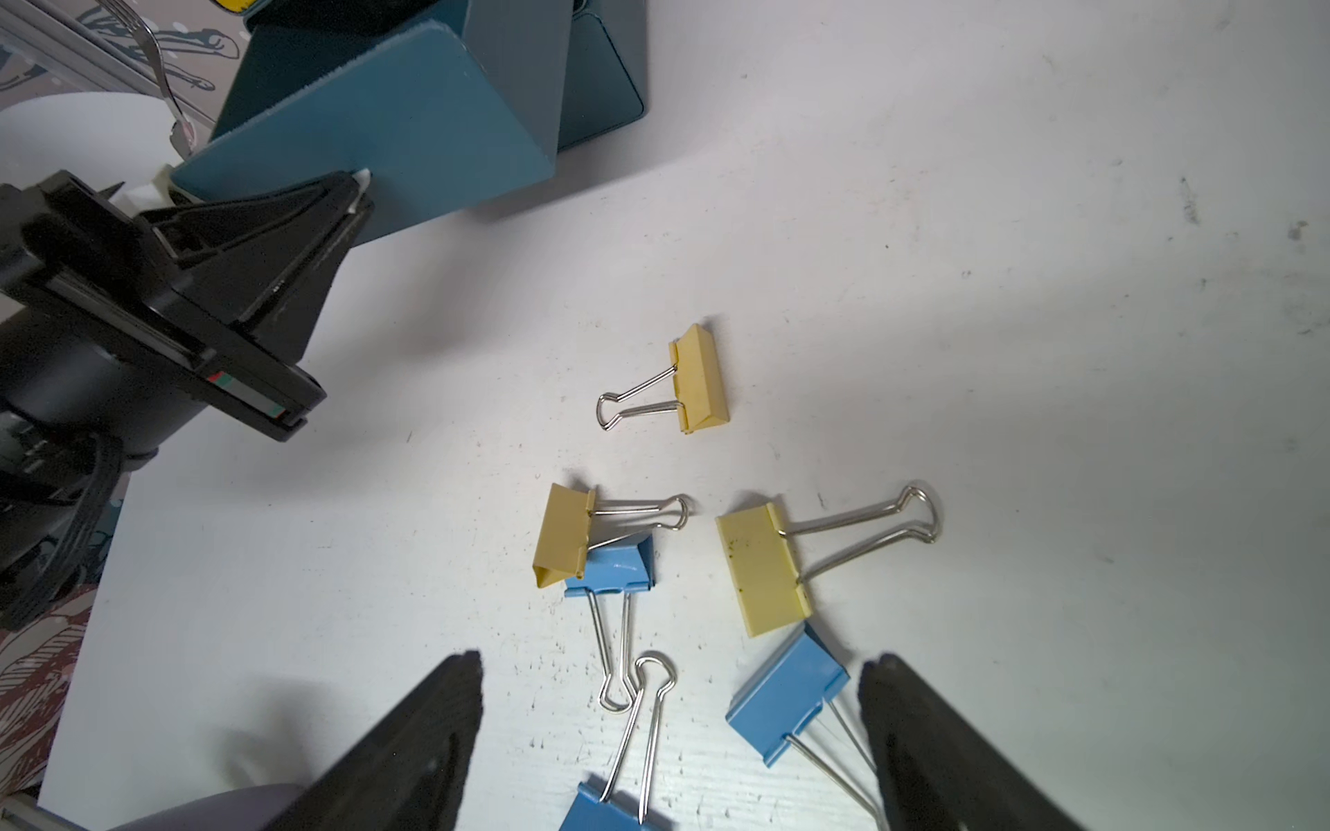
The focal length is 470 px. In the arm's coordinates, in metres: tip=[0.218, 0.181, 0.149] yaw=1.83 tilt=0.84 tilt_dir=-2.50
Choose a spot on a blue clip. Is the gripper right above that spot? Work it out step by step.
Blue clip: pixel (801, 679)
Going straight down, the gripper lands at: (782, 617)
Gap right in the image: about 0.006 m
Gap up in the image: about -0.022 m
Image right, in the arm's axes = (cos(yaw), sin(yaw)) = (cos(1.83), sin(1.83)) = (-0.256, 0.967)
Image up, in the arm's axes = (-sin(yaw), cos(yaw)) = (-0.967, -0.256)
Move = gap right * image right + gap up * image up = 0.006 * (-0.256, 0.967) + (-0.022) * (-0.967, -0.256) = (0.020, 0.011) m
Goal = tip + move = (0.218, 0.181) + (0.020, 0.011) = (0.238, 0.192) m
Distance to move = sqrt(0.020^2 + 0.011^2) = 0.023 m
Lined up (within 0.02 m)? 0.023 >= 0.02, so no
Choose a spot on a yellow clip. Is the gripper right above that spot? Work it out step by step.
Yellow clip: pixel (695, 365)
Going straight down, the gripper lands at: (782, 617)
Gap right in the image: about -0.039 m
Gap up in the image: about 0.119 m
Image right, in the arm's axes = (cos(yaw), sin(yaw)) = (cos(1.83), sin(1.83)) = (-0.256, 0.967)
Image up, in the arm's axes = (-sin(yaw), cos(yaw)) = (-0.967, -0.256)
Move = gap right * image right + gap up * image up = -0.039 * (-0.256, 0.967) + 0.119 * (-0.967, -0.256) = (-0.105, -0.068) m
Goal = tip + move = (0.218, 0.181) + (-0.105, -0.068) = (0.113, 0.113) m
Distance to move = sqrt((-0.105)^2 + (-0.068)^2) = 0.125 m
Lined up (within 0.02 m)? 0.125 >= 0.02, so no
